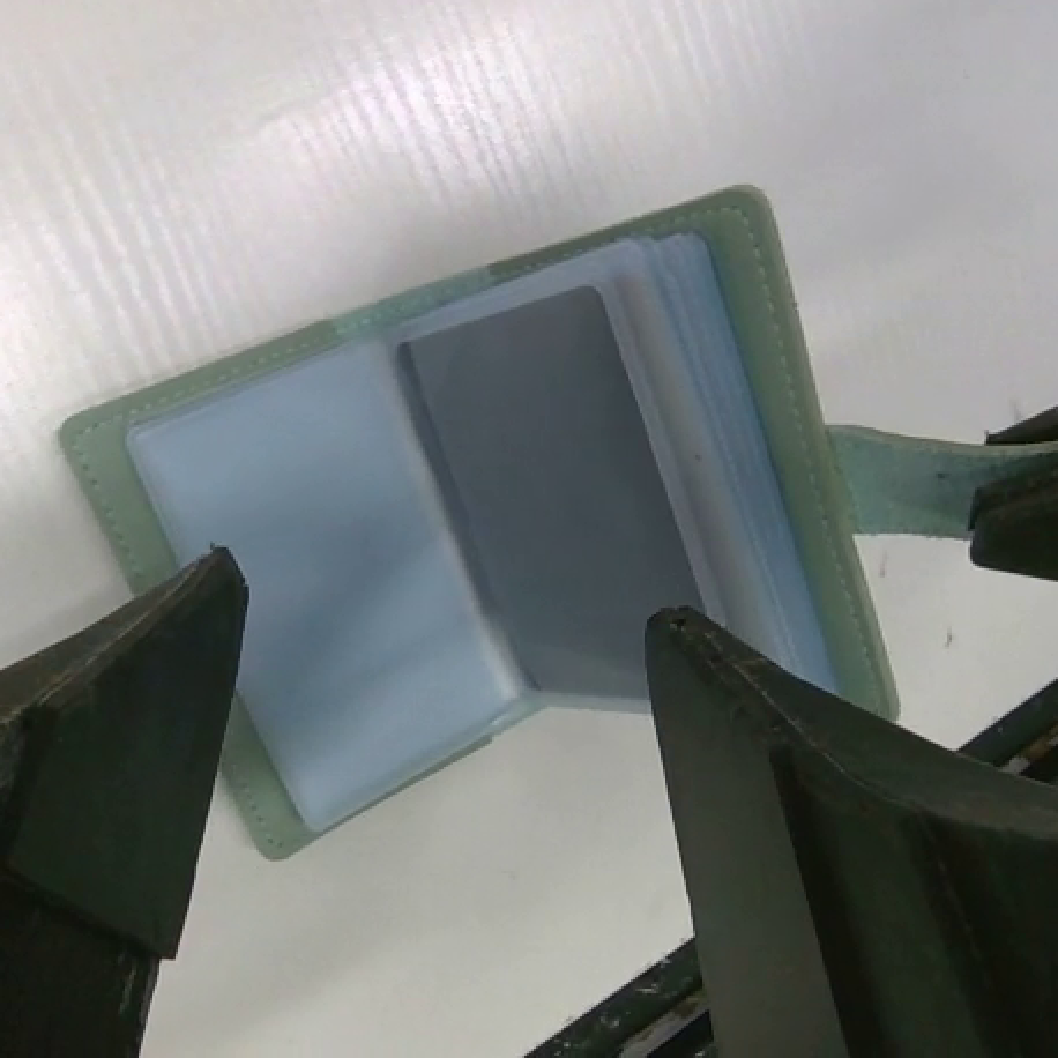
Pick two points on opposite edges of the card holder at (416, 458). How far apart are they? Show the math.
Physical span: about 10.2 cm
Opposite edges: (406, 294), (525, 714)
Span in pixels = sqrt((525 - 406)^2 + (714 - 294)^2) = 437 px
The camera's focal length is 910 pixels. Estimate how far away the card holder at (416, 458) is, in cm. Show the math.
Depth = focal length * physical span / span in pixels = 910 * 10.2 / 437 = 21.2 cm
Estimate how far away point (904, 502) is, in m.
0.143
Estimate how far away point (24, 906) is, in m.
0.083
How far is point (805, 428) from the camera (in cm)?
15.1
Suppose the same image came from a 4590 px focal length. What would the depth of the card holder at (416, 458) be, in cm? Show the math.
Depth = focal length * physical span / span in pixels = 4590 * 10.2 / 437 = 107.1 cm
